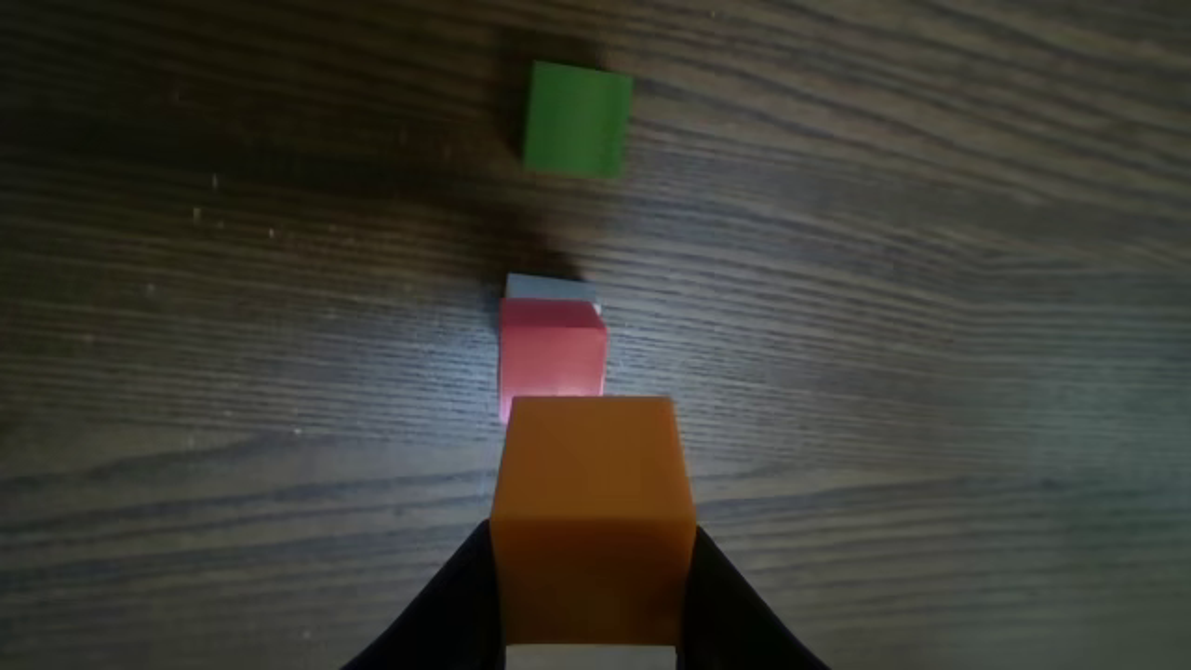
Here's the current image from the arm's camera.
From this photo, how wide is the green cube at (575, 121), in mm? I'd put it at 28 millimetres.
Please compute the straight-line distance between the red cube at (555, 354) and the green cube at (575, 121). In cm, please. ~6.1 centimetres
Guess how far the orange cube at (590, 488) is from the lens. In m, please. Its depth is about 0.082 metres.
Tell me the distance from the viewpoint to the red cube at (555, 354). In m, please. Somewhere near 0.147 metres.
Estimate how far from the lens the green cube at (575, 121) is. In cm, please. 15.6 centimetres.
